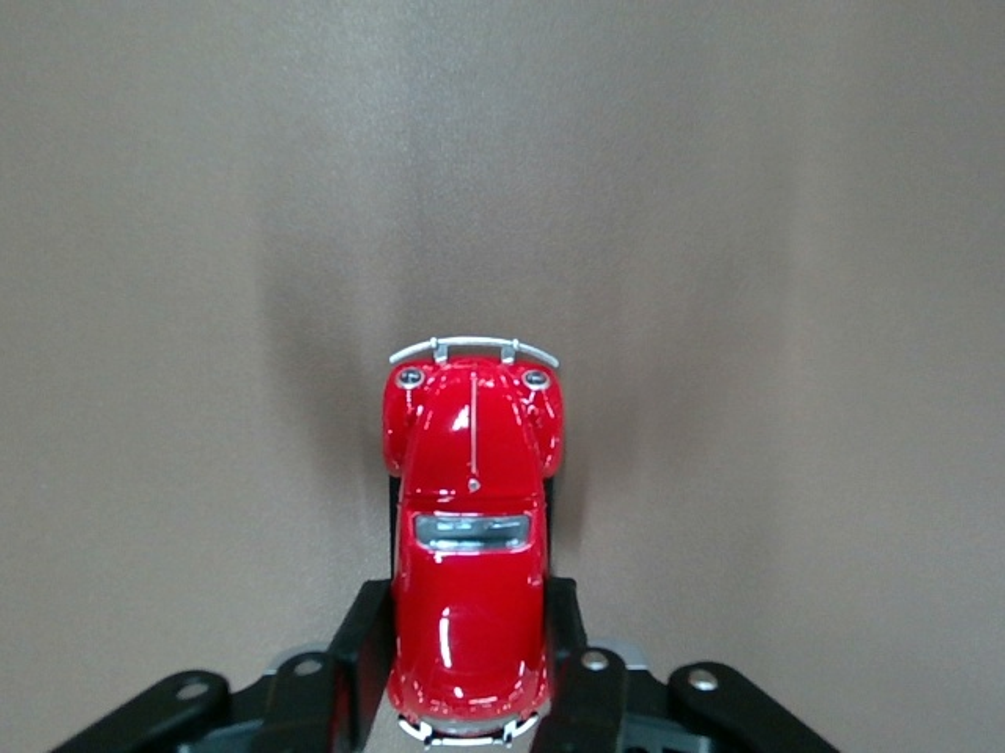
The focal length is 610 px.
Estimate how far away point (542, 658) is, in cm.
14.3
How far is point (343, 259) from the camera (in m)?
0.16
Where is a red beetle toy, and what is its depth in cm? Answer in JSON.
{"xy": [473, 422], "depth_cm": 13.7}
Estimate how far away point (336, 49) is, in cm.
15.0
